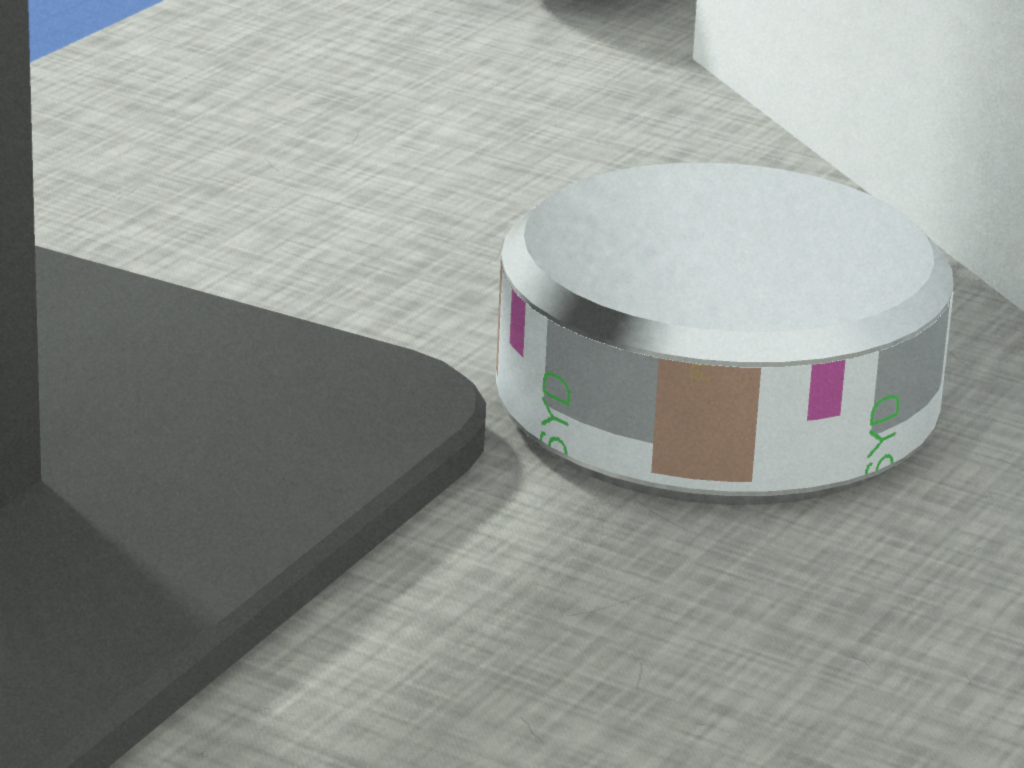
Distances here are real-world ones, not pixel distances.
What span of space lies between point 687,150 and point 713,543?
0.182 m

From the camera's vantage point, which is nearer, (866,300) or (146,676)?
(146,676)

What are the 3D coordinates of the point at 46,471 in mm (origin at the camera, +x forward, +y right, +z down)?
(588, -82, 15)

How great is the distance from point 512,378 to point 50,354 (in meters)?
0.087

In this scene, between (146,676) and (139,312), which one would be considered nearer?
(146,676)

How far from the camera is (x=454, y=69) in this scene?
79.7 centimetres

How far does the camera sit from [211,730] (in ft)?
1.751

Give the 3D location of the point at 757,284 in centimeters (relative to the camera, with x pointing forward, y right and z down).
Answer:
(61.0, 4.5, -1.8)

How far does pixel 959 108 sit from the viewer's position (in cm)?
69.8

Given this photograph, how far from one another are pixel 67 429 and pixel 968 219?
0.207 meters

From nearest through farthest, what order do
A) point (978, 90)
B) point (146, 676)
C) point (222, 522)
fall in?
point (146, 676) < point (222, 522) < point (978, 90)

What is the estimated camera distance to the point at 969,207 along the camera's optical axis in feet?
2.299

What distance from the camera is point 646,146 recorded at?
0.758 meters

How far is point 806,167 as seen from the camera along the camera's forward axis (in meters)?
0.751

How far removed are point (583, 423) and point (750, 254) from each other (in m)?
0.047

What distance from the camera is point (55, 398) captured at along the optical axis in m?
0.613

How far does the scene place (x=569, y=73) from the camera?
2.615 feet

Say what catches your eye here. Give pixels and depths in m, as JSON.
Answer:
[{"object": "can", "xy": [722, 332], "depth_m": 0.592}]
